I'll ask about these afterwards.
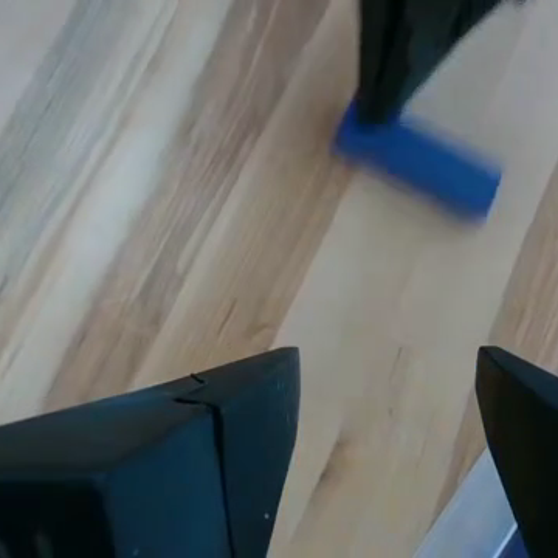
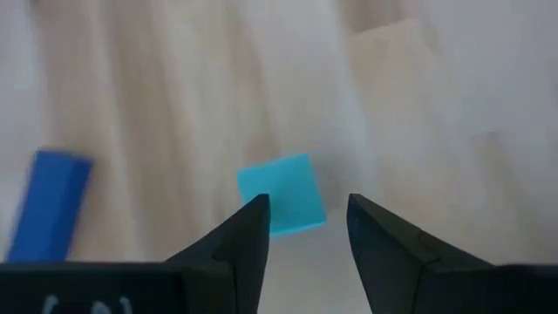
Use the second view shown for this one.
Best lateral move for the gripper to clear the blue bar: right.
